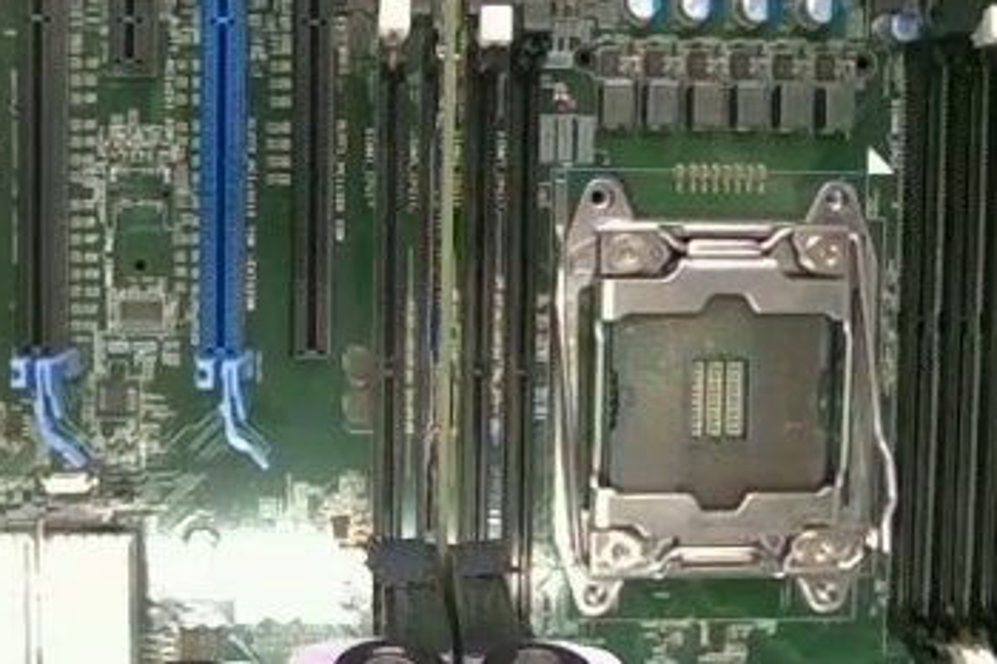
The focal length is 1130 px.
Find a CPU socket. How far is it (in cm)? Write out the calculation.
Pixel: (722, 448)
Endpoints: (724, 223), (724, 574)
Size in the image = 574 - 223 = 351 px
True size ~ 8.2 cm
Distance from the camera = focal length * true size / size in the image = 1130 * 8.2 / 351 = 26.4 cm
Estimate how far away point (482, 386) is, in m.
0.26
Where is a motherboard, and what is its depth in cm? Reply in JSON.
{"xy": [266, 183], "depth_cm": 25.9}
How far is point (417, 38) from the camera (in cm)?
25.6
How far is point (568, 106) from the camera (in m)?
0.26
